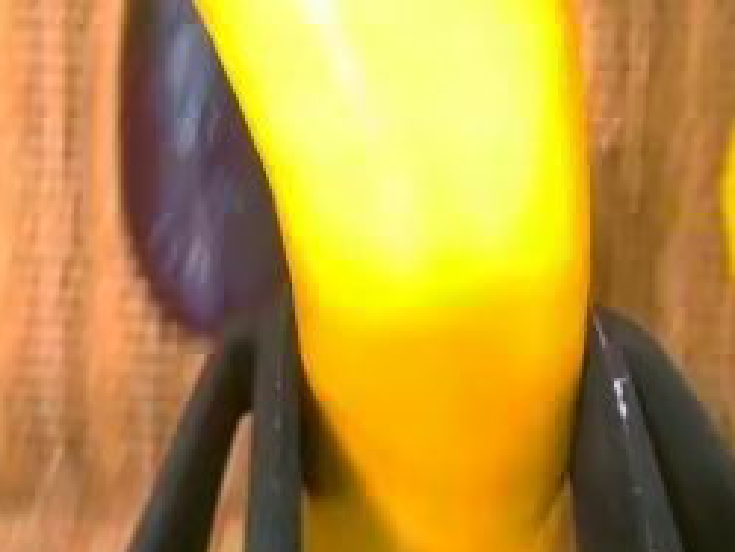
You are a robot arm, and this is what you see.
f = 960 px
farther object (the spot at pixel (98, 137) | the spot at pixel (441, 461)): the spot at pixel (98, 137)
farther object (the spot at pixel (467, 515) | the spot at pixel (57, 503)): the spot at pixel (57, 503)
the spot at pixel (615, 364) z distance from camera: 109 millimetres
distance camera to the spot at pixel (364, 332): 106 millimetres
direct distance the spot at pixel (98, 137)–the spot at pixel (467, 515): 164 millimetres
